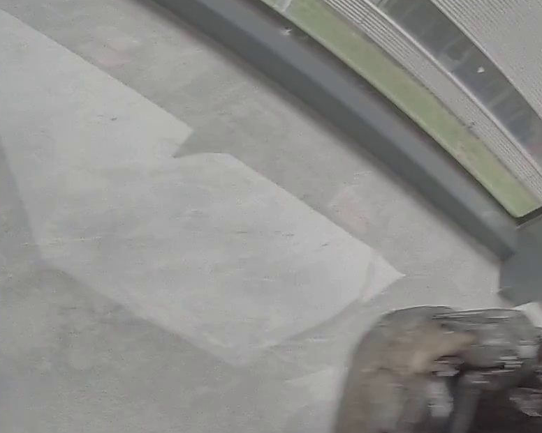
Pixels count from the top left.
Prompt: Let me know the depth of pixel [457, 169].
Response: approx. 0.601 m

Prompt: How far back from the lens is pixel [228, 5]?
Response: approx. 0.554 m

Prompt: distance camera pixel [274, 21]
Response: approx. 0.577 m

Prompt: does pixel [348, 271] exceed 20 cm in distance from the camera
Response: yes

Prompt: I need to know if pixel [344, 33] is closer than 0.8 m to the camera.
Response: yes

